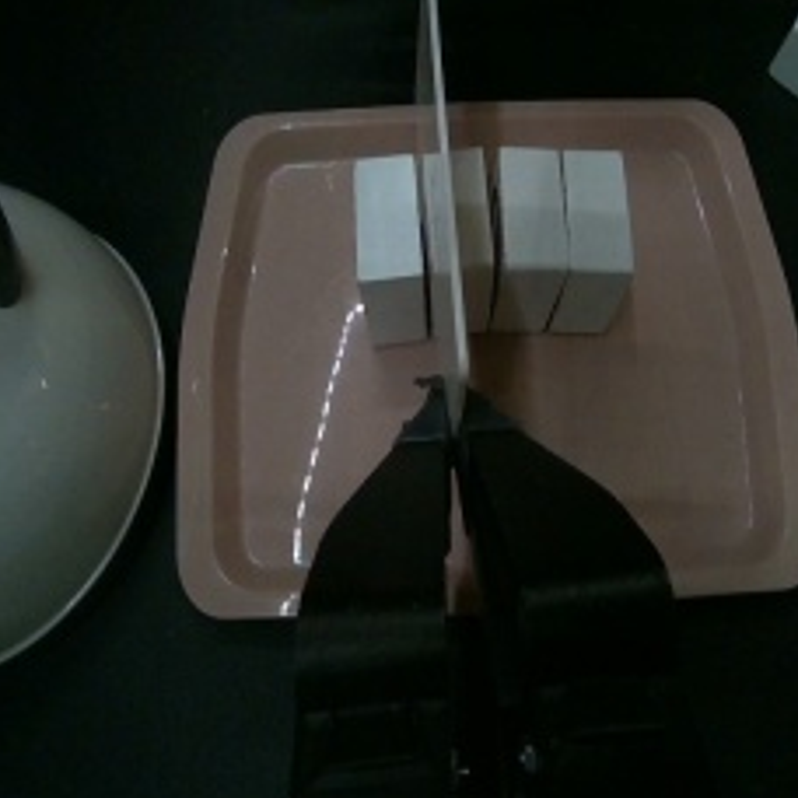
Q: Tell me if the sushi roll at <554, 236> would slide into a 0.8 centimetres opening without touching the sides. (Y/N)
A: N.
Q: I'd like to know the distance between the sushi roll at <554, 236> and the pink tray at <729, 404>.
A: Just about 8.4 centimetres.
Q: farther from camera: the white plate at <47, 439> or the pink tray at <729, 404>?
A: The pink tray is the more distant one.
